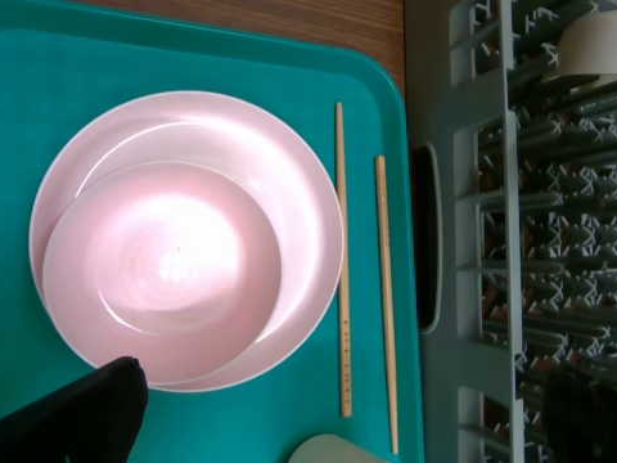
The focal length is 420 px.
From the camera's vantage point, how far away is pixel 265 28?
1.023ft

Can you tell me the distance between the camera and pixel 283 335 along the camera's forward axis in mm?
289

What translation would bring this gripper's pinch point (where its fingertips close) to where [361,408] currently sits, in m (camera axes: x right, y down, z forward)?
(0.034, 0.103, 0.225)

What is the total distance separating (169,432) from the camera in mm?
271

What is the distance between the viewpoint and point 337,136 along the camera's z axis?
0.32 meters

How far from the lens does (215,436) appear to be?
11.07 inches

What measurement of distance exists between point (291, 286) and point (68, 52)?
201mm

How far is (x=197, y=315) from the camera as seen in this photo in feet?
0.91

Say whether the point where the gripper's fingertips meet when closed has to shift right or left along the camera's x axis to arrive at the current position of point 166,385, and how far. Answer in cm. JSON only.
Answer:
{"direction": "left", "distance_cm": 8.9}

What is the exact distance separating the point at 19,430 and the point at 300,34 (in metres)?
0.32

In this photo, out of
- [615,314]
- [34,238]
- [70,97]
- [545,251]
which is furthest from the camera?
[615,314]

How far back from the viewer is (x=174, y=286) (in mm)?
274

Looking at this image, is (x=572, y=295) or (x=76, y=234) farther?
(x=572, y=295)

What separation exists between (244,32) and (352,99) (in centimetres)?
9.4

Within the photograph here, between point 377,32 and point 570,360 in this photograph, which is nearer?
point 377,32

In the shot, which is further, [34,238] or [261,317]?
[261,317]

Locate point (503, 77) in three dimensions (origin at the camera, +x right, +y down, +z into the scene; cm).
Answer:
(12.8, -10.1, 26.4)

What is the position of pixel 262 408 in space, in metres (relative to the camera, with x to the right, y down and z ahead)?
(-0.031, 0.123, 0.293)

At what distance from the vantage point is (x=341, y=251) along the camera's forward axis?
0.30m

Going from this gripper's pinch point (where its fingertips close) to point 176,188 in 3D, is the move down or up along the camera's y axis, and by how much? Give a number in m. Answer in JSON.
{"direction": "up", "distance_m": 0.062}

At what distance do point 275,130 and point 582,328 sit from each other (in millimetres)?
301

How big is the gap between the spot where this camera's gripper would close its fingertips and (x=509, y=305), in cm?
20.3

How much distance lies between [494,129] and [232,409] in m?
0.27

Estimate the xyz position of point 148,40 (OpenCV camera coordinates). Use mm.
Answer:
(-102, -122, 276)

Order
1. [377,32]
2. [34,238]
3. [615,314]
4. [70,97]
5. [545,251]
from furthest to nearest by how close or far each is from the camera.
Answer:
[615,314] > [545,251] > [377,32] > [70,97] > [34,238]

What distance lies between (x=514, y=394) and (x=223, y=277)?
0.668ft

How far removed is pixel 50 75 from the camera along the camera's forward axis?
25.9 cm
